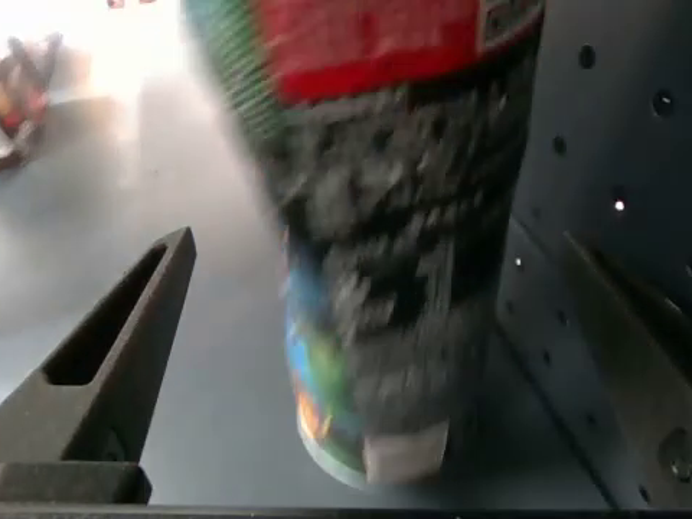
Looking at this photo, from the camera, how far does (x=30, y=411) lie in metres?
0.071

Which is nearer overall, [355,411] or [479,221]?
[479,221]

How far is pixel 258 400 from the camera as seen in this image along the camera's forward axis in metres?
0.216

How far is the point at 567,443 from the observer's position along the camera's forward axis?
183 mm

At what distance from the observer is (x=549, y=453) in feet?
0.596

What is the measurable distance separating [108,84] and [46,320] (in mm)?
260

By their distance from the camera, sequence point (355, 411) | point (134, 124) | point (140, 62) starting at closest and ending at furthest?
point (355, 411)
point (134, 124)
point (140, 62)

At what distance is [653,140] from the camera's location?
0.357ft

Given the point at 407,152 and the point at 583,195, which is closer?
the point at 407,152

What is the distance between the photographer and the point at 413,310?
10.7 centimetres

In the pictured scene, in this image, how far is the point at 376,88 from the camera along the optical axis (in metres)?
0.073

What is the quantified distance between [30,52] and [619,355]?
488 mm

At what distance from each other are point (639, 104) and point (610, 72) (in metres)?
0.012

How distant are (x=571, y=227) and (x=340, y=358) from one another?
3.34 inches

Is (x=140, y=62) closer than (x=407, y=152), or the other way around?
(x=407, y=152)

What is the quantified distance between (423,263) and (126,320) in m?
0.061

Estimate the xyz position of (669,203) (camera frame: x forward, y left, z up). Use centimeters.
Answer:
(10.8, -7.5, 1.3)

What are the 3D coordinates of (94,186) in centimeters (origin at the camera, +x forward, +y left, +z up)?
(33.0, 17.7, 5.1)

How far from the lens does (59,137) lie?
0.371 meters

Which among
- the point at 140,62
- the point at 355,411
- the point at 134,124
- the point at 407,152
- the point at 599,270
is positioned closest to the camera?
the point at 407,152

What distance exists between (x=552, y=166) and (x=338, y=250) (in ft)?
0.301

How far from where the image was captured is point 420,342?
114mm

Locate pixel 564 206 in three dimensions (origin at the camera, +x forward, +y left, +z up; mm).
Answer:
(149, -69, 17)
